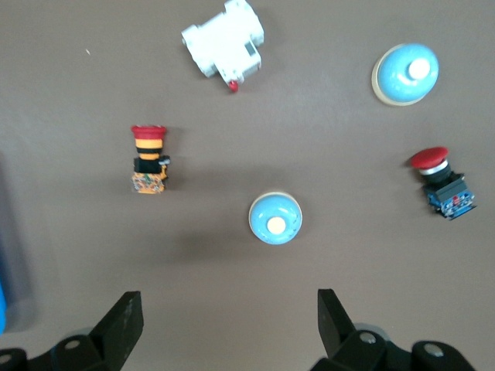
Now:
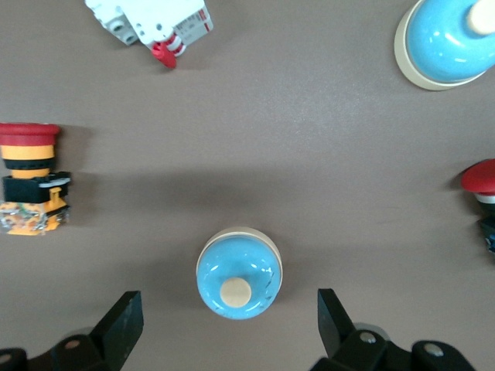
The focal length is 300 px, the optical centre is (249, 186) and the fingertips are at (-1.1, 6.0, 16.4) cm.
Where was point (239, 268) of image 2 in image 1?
[277, 212]
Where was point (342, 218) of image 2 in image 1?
[338, 185]
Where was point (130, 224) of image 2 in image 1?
[206, 189]
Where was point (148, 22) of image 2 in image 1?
[228, 68]
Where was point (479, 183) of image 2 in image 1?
[419, 162]
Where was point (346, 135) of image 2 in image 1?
[341, 133]
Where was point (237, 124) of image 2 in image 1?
[274, 126]
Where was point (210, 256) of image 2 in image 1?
[260, 205]
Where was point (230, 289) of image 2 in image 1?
[273, 223]
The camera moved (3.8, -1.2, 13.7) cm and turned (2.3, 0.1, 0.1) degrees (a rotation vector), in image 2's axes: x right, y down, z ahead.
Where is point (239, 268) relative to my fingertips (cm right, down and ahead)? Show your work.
Match in image 1: (277, 212)
Lens distortion: small
Without the rotation = (277, 212) rotated by (-2.3, -0.1, -0.1) degrees = (277, 224)
Shift in y = 224 - 268 = -44 px
Pixels from centre = 224 - 186 = 38 px
Depth = (focal length · move down - pixels from centre · move ahead) / shift = (300 · (-1.2) - 38 · 13.7) / (-44) = (-360 - 520.6) / (-44) = -880.6 / (-44) = 20.0 cm
Right of the camera = (x - centre x) · depth / focal length = (239 - 249) · 20.0 / 300 = -0.7 cm
Down from the camera = (y - centre y) · depth / focal length = (268 - 186) · 20.0 / 300 = 5.5 cm
Offset = (right, down, depth) - fingertips = (-0.7, 5.5, 20.0) - (-1.1, 6.0, 16.4) = (0.4, -0.5, 3.6) cm
Is that point where the fingertips would close? no
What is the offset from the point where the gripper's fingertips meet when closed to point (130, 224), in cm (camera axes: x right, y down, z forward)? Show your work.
Match in image 1: (206, 189)
Lens distortion: small
Without the rotation = (206, 189) rotated by (-2.3, -0.1, -0.1) degrees = (205, 201)
Shift in x = 205 - 130 = 75 px
Pixels from centre = 205 - 249 = -44 px
Depth = (focal length · move right - pixels from centre · move ahead) / shift = (300 · 3.8 - (-44) · 13.7) / 75 = (1140 - (-602.8)) / 75 = 1742.8 / 75 = 23.2 cm
Right of the camera = (x - centre x) · depth / focal length = (130 - 249) · 23.2 / 300 = -9.2 cm
Down from the camera = (y - centre y) · depth / focal length = (224 - 186) · 23.2 / 300 = 2.9 cm
Offset = (right, down, depth) - fingertips = (-9.2, 2.9, 23.2) - (-1.1, 6.0, 16.4) = (-8.1, -3.1, 6.8) cm
Is that point where the fingertips would close? no
